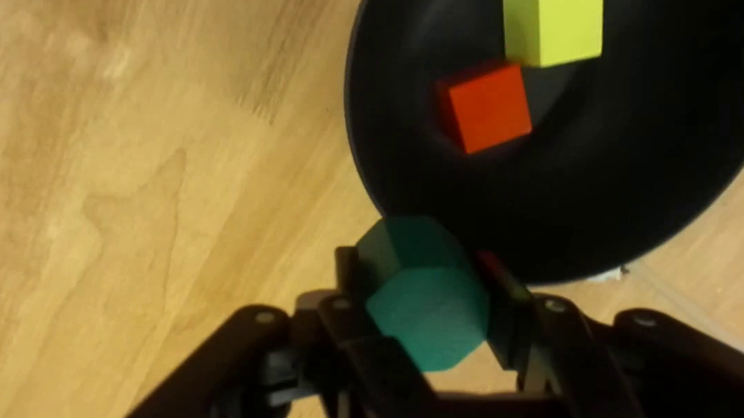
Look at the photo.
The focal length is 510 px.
**The red block at (x=490, y=108): how wide?**
3.9 centimetres

**Given the red block at (x=490, y=108) and the green block at (x=429, y=320), return the one closer to the camera.**
The green block

